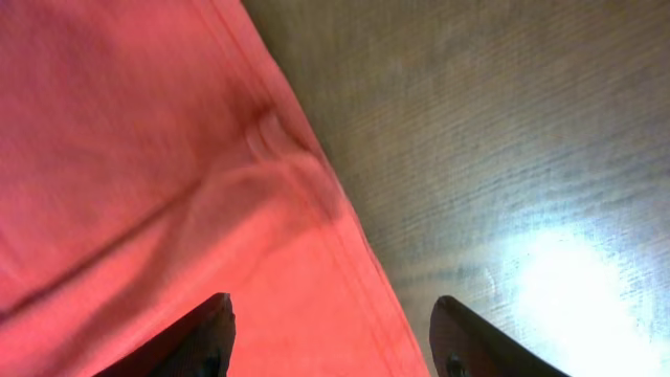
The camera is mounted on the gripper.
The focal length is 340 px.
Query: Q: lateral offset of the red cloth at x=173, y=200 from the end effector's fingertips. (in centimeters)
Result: Left by 7.5 cm.
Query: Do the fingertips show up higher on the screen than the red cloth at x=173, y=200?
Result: No.
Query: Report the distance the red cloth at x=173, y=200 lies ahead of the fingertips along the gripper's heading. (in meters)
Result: 0.070 m.
